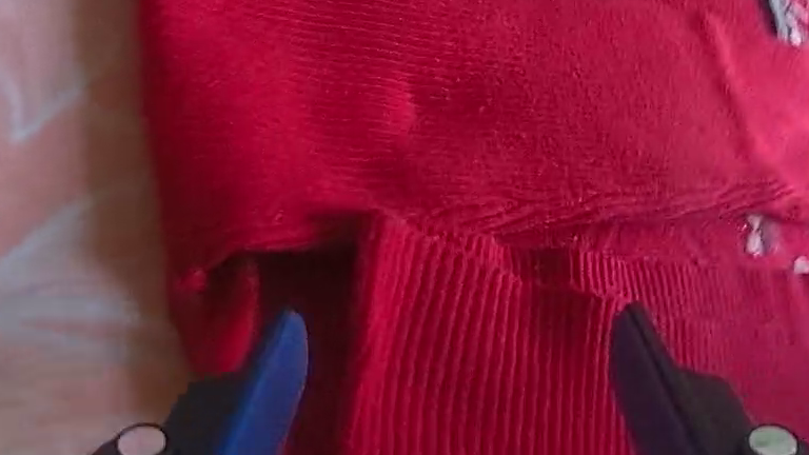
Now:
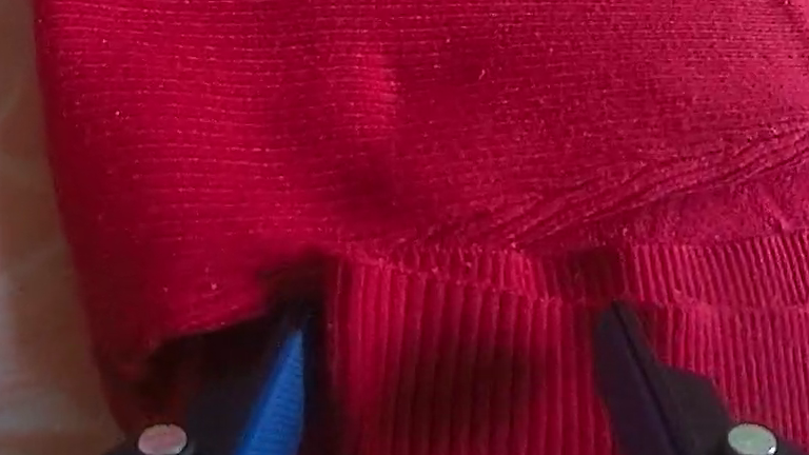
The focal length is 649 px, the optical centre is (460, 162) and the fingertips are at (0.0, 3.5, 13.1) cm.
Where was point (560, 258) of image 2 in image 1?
[525, 250]
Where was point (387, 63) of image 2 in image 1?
[410, 89]
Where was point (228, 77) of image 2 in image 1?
[291, 76]
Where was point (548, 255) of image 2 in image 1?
[516, 246]
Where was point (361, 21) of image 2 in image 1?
[395, 54]
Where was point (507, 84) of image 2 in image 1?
[498, 119]
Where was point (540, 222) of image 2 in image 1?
[514, 221]
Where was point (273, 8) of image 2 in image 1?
[328, 31]
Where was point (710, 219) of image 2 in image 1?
[642, 244]
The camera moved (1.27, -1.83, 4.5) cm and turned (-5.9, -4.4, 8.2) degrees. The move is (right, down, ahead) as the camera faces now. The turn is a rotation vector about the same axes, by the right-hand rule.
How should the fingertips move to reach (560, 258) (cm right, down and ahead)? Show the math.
Same point in image 1: (525, 250)
Lens distortion: small
Corrected for the turn = (525, 250) rotated by (5.9, 4.4, -8.2) degrees = (582, 170)
Shift in y = 170 - 258 = -88 px
Pixels from centre = 170 - 162 = 8 px
Depth = (focal length * move down - pixels from centre * move ahead) / shift = (649 * (-1.83) - 8 * 4.5) / (-88) = (-1187.67 - 36) / (-88) = -1223.67 / (-88) = 13.9 cm
Right of the camera = (x - centre x) * depth / focal length = (560 - 460) * 13.9 / 649 = 2.1 cm
Down from the camera = (y - centre y) * depth / focal length = (258 - 162) * 13.9 / 649 = 2.1 cm
Offset = (right, down, depth) - fingertips = (2.1, 2.1, 13.9) - (0.0, 3.5, 13.1) = (2.1, -1.4, 0.8) cm
If I closed now, would that point be between the fingertips? maybe
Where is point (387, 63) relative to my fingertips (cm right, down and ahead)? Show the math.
Same point in image 1: (410, 89)
Lens distortion: small
Corrected for the turn = (410, 89) rotated by (5.9, 4.4, -8.2) degrees = (445, 25)
Shift in x = 445 - 387 = 58 px
Pixels from centre = 445 - 460 = -15 px
Depth = (focal length * move right - pixels from centre * move ahead) / shift = (649 * 1.27 - (-15) * 4.5) / 58 = (824.23 - (-67.5)) / 58 = 891.73 / 58 = 15.4 cm
Right of the camera = (x - centre x) * depth / focal length = (387 - 460) * 15.4 / 649 = -1.7 cm
Down from the camera = (y - centre y) * depth / focal length = (63 - 162) * 15.4 / 649 = -2.3 cm
Offset = (right, down, depth) - fingertips = (-1.7, -2.3, 15.4) - (0.0, 3.5, 13.1) = (-1.7, -5.8, 2.3) cm
If I closed now, would that point be between the fingertips? no
